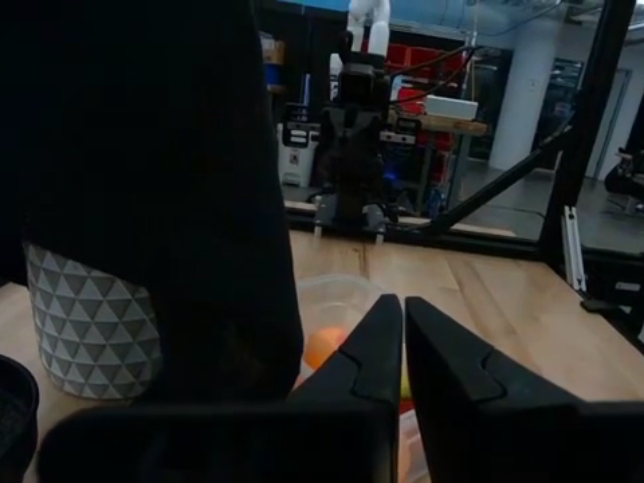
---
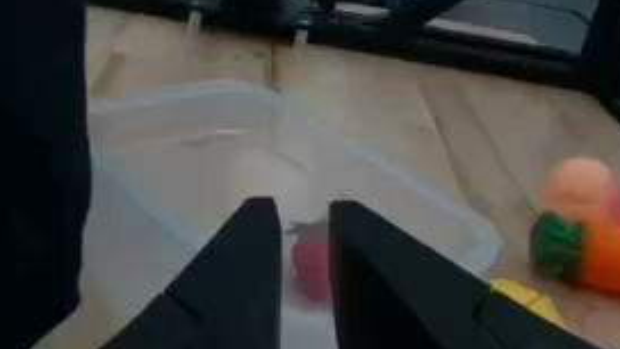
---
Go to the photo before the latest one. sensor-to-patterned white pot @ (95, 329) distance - 32.1 centimetres
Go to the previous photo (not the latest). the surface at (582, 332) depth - 52.6 centimetres
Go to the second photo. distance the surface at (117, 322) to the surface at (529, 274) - 24.7 centimetres
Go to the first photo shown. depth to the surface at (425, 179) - 347.2 centimetres
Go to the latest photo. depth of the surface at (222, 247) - 8.7 centimetres
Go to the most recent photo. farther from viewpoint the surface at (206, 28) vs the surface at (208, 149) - the surface at (206, 28)
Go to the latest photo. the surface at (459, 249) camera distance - 31.9 centimetres
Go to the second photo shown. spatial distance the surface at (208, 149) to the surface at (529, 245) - 22.7 centimetres
